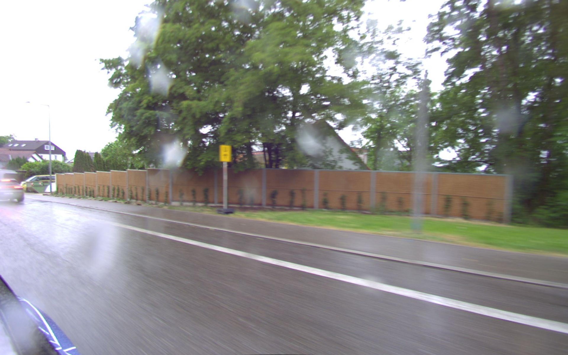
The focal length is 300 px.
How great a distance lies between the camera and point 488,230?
7.23 meters

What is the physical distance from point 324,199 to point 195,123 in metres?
6.59

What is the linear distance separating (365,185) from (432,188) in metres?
2.72

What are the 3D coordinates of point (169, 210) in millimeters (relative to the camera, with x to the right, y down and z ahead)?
(-4981, 1472, 13293)

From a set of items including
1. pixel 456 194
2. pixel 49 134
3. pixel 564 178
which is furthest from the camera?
pixel 49 134

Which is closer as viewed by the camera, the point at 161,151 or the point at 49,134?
the point at 161,151

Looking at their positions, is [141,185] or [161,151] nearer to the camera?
[161,151]

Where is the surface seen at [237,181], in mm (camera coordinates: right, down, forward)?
(-2068, 232, 14412)

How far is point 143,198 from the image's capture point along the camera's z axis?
1717cm

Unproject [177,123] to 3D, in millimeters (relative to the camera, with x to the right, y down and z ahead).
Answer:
(-4595, -2312, 13312)

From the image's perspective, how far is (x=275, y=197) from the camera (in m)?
14.0

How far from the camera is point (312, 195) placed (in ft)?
44.6

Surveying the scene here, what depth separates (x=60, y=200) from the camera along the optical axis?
21.5 metres

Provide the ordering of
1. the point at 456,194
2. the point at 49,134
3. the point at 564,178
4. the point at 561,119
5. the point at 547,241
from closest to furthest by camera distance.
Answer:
1. the point at 547,241
2. the point at 456,194
3. the point at 561,119
4. the point at 564,178
5. the point at 49,134

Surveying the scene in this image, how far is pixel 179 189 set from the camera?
49.7 ft

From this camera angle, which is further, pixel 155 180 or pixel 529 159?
pixel 155 180

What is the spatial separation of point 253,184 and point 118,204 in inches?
324

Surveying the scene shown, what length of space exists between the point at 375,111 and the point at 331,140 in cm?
1087

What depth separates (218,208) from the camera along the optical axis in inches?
533

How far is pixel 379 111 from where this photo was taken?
1304cm

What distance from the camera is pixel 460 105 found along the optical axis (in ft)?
58.3

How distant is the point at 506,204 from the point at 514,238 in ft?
21.1

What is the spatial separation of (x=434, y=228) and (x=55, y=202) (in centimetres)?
2312
